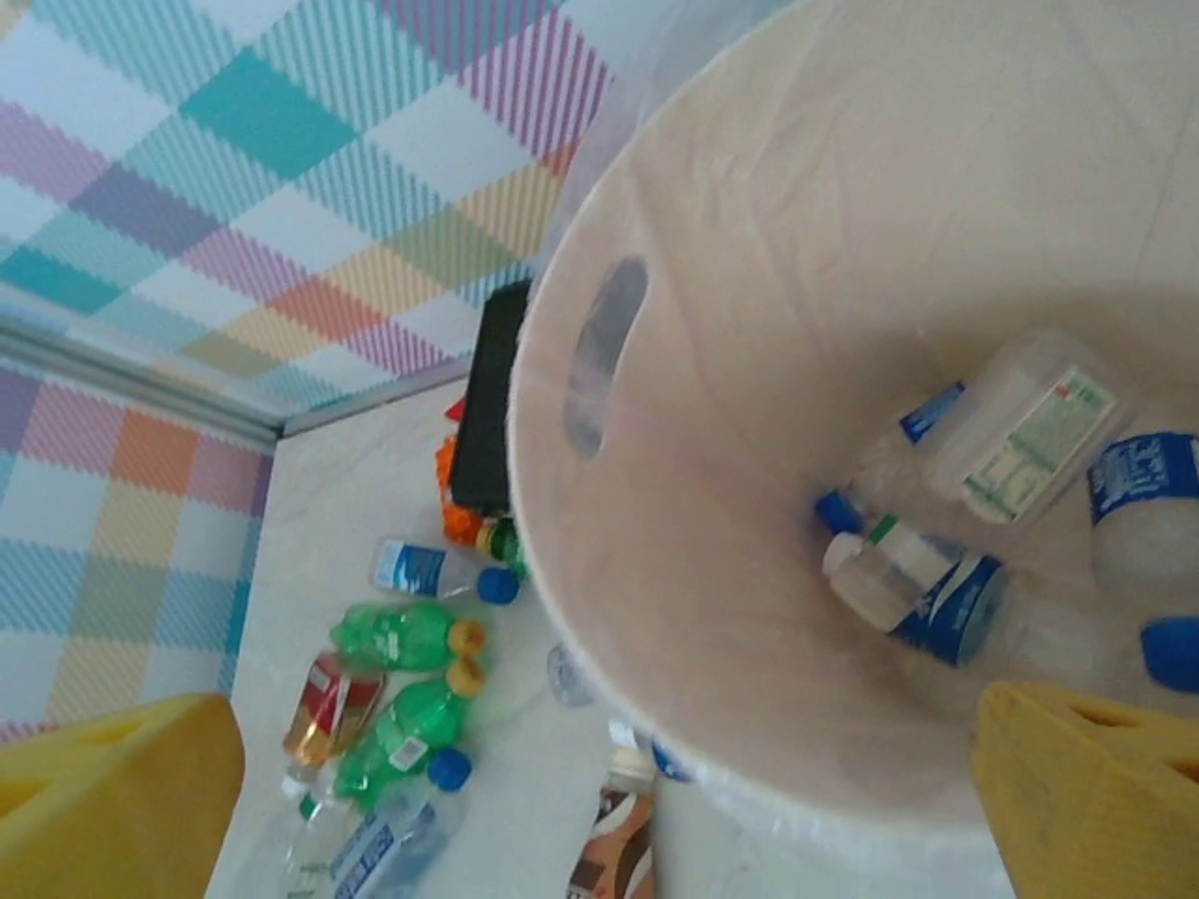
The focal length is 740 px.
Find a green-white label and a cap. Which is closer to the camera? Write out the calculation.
Green-white label: pixel (1021, 467), depth ≈ 34.0 cm
Cap: pixel (452, 768), depth ≈ 57.5 cm
Compare the depths: 34.0 < 57.5
Closer to the camera: green-white label
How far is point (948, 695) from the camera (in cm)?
39.4
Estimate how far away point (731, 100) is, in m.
0.28
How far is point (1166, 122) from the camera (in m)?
0.25
